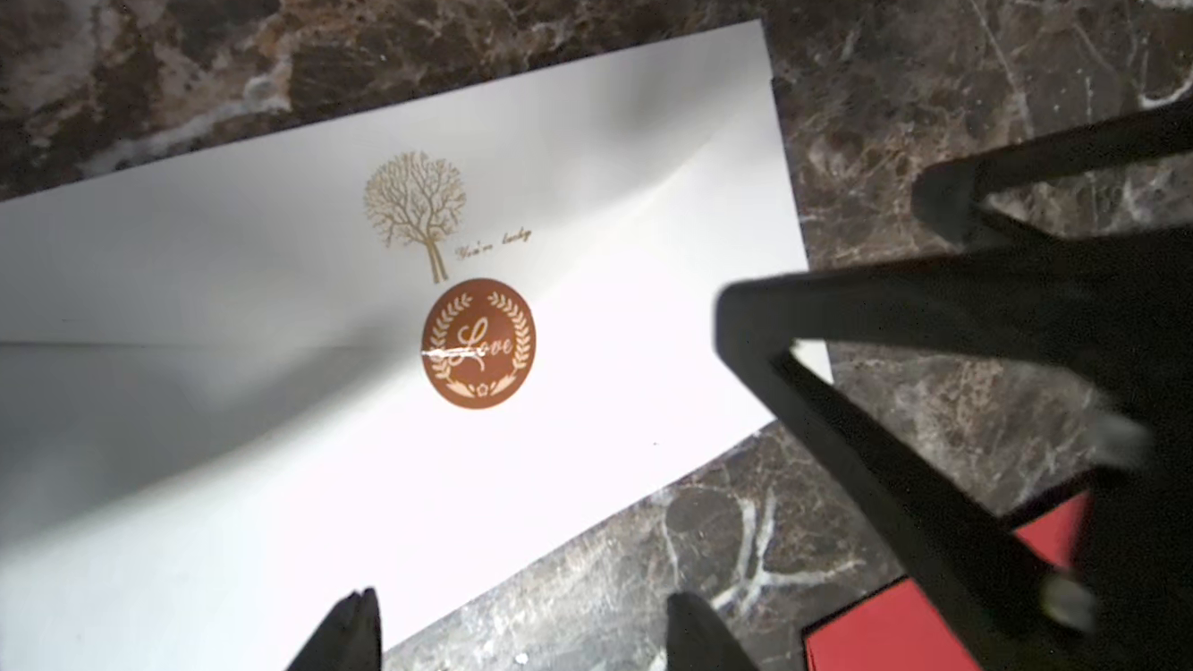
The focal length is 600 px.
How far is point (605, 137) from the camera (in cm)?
16.2
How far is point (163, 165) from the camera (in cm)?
12.3
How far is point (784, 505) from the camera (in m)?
0.187
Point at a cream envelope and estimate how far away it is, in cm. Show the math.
Location: (193, 445)
Endpoints: (292, 131), (474, 596)
Span in pixels = √((474 - 292)² + (596 - 131)²) = 499 px
Real span ≈ 11.2 cm
Distance = focal length · real span / span in pixels = 600 · 11.2 / 499 = 13.5 cm
